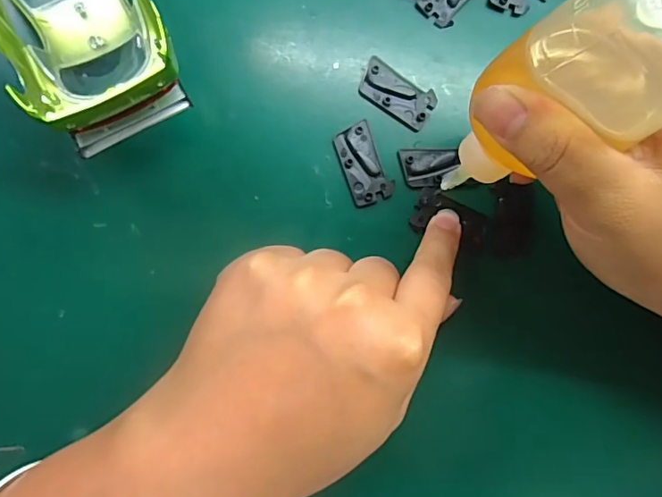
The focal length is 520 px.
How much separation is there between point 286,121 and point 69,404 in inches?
5.44

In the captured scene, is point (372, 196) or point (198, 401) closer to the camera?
point (198, 401)

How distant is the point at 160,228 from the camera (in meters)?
0.215

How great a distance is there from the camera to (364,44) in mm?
220

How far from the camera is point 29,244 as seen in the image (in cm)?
21.3

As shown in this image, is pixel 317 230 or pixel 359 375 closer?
pixel 359 375

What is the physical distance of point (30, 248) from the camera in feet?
0.698

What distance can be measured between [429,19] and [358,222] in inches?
3.78

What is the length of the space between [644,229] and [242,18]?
17.3cm

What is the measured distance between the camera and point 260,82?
218 millimetres

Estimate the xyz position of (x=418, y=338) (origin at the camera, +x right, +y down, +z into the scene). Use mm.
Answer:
(27, 27, 162)

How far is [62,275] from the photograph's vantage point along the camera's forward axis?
213 mm

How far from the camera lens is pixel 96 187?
0.212m

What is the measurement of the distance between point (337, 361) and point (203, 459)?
0.159 ft

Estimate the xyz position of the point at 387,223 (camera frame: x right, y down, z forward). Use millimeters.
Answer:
(24, -11, 222)

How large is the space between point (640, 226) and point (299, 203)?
12.6cm

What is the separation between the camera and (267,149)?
0.218 m

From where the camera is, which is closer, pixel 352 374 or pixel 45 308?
pixel 352 374

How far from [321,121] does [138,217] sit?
8.4cm

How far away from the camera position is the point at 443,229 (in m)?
0.212

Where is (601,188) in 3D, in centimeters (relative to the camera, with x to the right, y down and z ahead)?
(7.5, -1.7, 14.2)
